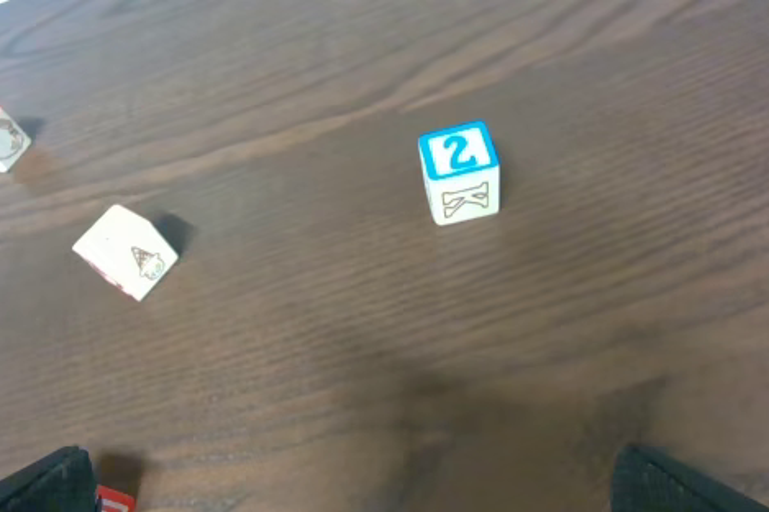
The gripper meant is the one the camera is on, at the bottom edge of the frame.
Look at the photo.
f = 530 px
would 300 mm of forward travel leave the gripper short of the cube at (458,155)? nope
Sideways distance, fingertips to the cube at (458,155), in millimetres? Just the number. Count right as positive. +46
